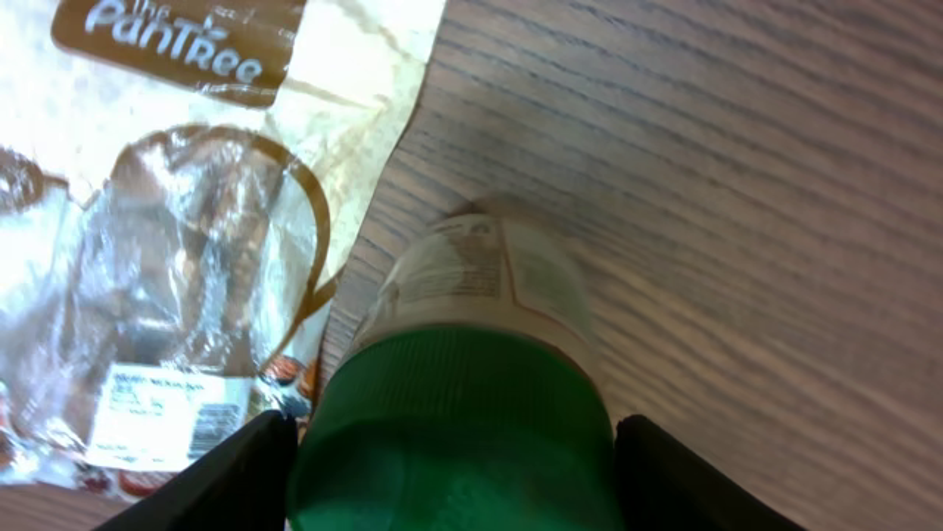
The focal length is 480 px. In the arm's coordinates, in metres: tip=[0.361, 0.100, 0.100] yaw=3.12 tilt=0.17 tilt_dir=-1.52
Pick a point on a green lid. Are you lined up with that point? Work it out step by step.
Green lid: pixel (460, 437)
Where the gripper would land: (471, 279)
Error right in the image ~ 0.000 m
Error up in the image ~ 0.017 m (measured in the arm's xy plane; from this camera angle, the point appears below the landing spot)
Image right, in the arm's axes = (cos(yaw), sin(yaw)) = (cos(3.12), sin(3.12)) = (-1.000, 0.022)
Image up, in the arm's axes = (-sin(yaw), cos(yaw)) = (-0.022, -1.000)
Move = error right * image right + error up * image up = 0.000 * (-1.000, 0.022) + 0.017 * (-0.022, -1.000) = (0.000, -0.017) m
New position = tip + move = (0.361, 0.100) + (0.000, -0.017) = (0.361, 0.083) m
Distance to move = sqrt(0.000**2 + (-0.017)**2) = 0.017 m
Lined up (within 0.02 m)? 0.017 < 0.02, so yes
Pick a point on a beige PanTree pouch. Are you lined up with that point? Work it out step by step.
Beige PanTree pouch: pixel (204, 115)
Where the gripper would land: (471, 279)
Error right in the image ~ -0.089 m
Error up in the image ~ 0.065 m
Image right, in the arm's axes = (cos(yaw), sin(yaw)) = (cos(3.12), sin(3.12)) = (-1.000, 0.022)
Image up, in the arm's axes = (-sin(yaw), cos(yaw)) = (-0.022, -1.000)
Move = error right * image right + error up * image up = -0.089 * (-1.000, 0.022) + 0.065 * (-0.022, -1.000) = (0.088, -0.067) m
New position = tip + move = (0.361, 0.100) + (0.088, -0.067) = (0.449, 0.033) m
Distance to move = sqrt(0.088**2 + (-0.067)**2) = 0.111 m
Lined up (within 0.02 m)? 0.111 >= 0.02, so no
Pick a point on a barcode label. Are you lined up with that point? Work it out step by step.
Barcode label: pixel (217, 418)
Where the gripper would land: (471, 279)
Error right in the image ~ -0.100 m
Error up in the image ~ -0.049 m
Image right, in the arm's axes = (cos(yaw), sin(yaw)) = (cos(3.12), sin(3.12)) = (-1.000, 0.022)
Image up, in the arm's axes = (-sin(yaw), cos(yaw)) = (-0.022, -1.000)
Move = error right * image right + error up * image up = -0.100 * (-1.000, 0.022) + (-0.049) * (-0.022, -1.000) = (0.101, 0.047) m
New position = tip + move = (0.361, 0.100) + (0.101, 0.047) = (0.462, 0.147) m
Distance to move = sqrt(0.101**2 + 0.047**2) = 0.111 m
Lined up (within 0.02 m)? 0.111 >= 0.02, so no
